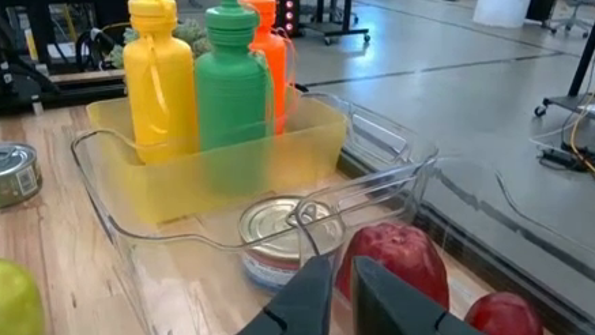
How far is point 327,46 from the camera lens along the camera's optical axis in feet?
15.747

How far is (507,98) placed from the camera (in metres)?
3.583

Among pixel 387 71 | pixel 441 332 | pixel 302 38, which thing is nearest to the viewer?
pixel 441 332

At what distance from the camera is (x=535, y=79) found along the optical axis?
13.462ft

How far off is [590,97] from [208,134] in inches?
140.51

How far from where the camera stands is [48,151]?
0.551 m

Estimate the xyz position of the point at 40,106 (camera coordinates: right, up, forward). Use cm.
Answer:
(-38.1, 8.9, 65.9)

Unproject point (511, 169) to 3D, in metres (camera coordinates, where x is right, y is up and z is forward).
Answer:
(1.212, -0.013, 2.502)

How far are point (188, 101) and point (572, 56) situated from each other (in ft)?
18.248

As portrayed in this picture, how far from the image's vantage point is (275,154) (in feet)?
1.523

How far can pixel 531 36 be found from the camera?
576.3 centimetres

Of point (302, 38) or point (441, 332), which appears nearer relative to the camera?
point (441, 332)

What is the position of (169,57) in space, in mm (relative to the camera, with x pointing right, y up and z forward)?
(-131, 111, 460)

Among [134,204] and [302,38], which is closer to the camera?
[134,204]

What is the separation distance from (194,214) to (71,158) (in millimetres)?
207

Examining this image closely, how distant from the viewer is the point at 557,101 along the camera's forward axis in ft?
10.545

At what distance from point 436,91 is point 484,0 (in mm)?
3361

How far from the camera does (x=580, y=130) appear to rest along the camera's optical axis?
2933 mm

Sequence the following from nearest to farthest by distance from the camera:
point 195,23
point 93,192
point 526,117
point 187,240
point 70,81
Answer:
point 187,240
point 93,192
point 195,23
point 70,81
point 526,117

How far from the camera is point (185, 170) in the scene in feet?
1.359

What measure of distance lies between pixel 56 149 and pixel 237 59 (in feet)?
0.965

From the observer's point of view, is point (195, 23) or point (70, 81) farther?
point (70, 81)
